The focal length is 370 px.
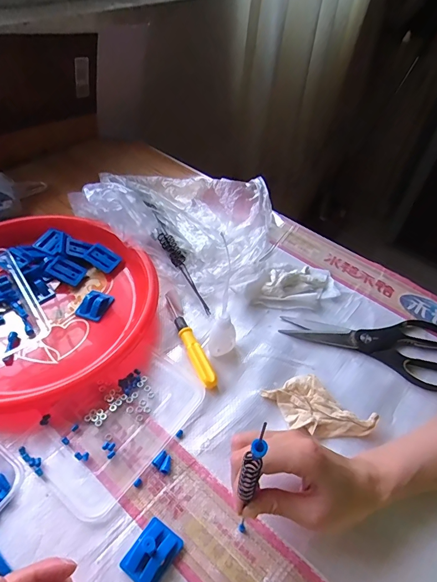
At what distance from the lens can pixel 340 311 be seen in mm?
518

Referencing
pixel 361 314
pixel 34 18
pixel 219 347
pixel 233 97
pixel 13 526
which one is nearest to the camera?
pixel 13 526

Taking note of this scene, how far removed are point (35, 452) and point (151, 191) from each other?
0.405 m

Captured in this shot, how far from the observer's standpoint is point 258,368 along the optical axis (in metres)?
0.438

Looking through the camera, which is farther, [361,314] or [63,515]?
[361,314]

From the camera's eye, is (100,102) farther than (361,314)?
Yes

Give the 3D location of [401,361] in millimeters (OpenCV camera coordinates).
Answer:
(223, 86, 455)

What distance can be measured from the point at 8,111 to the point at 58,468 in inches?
24.05

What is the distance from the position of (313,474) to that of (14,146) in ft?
2.423

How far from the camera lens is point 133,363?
427 mm

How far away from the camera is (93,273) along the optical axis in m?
0.520

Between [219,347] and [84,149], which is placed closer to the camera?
[219,347]

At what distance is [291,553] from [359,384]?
0.195 metres

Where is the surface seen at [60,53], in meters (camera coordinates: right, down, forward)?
(-0.272, -0.410, 0.643)

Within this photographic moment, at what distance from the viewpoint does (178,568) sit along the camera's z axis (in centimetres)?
30.8

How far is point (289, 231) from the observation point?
0.624m

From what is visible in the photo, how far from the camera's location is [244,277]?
514mm

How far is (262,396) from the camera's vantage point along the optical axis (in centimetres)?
41.3

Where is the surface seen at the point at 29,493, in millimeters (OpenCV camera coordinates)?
(-172, 183, 339)

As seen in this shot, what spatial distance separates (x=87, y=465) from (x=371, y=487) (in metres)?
0.257

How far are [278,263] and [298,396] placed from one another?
218 mm

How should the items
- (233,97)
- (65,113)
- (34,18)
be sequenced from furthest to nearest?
(233,97)
(65,113)
(34,18)

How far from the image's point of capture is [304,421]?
391 mm
